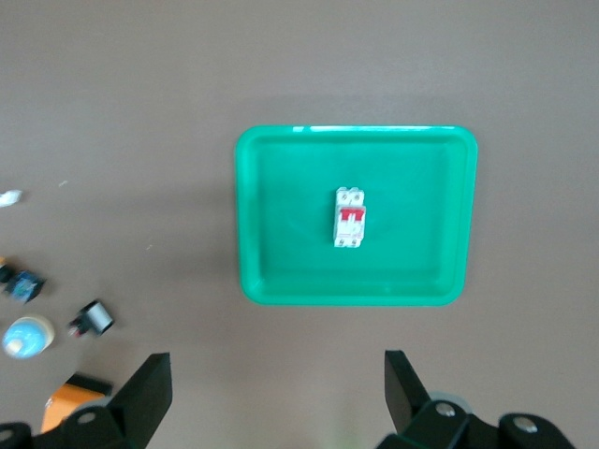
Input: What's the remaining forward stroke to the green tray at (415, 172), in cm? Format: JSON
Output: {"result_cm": 36.9}
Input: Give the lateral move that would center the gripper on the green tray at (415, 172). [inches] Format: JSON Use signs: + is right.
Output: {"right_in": 7.0}
